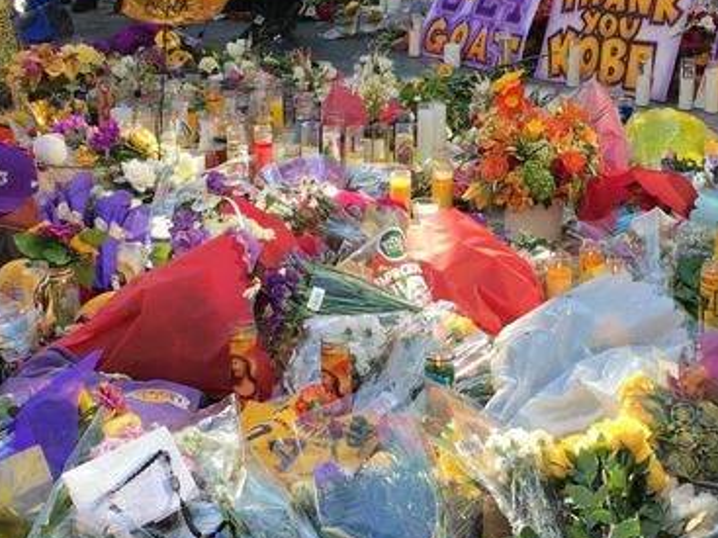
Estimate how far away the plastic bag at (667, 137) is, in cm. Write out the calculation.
Opposite edges: (628, 144), (717, 137)
True size: about 40.4 cm
Apparent size = sqrt((717 - 628)^2 + (144 - 137)^2) = 89 px
Focal length: about 1420 px
Distance from the camera = focal length * true size / apparent size = 1420 * 40.4 / 89 = 644.6 cm
